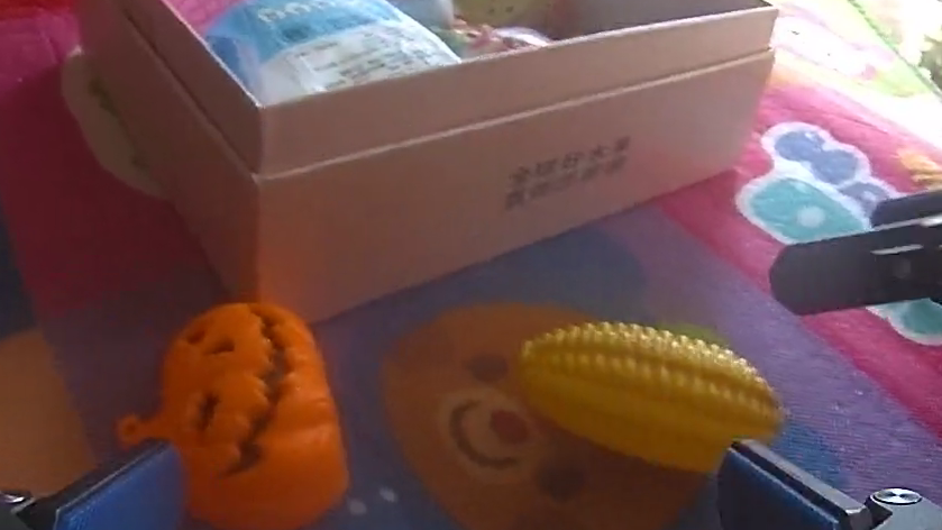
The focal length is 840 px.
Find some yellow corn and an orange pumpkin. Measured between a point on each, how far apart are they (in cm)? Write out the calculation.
Yellow corn: at (649, 396), depth ~ 18.5 cm
Orange pumpkin: at (256, 417), depth ~ 16.6 cm
Offset across the image ~ 8.5 cm
Depth offset = 18.5 - 16.6 = 1.9 cm
Distance = sqrt(offset across the image**2 + depth offset**2) = sqrt(8.5**2 + 1.9**2) = 8.7 cm
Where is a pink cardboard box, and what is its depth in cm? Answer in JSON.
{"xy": [445, 129], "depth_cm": 21.5}
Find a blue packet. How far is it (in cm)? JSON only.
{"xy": [321, 39], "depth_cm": 25.6}
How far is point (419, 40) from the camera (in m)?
0.270
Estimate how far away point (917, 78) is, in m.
0.517
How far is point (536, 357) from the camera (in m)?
0.197
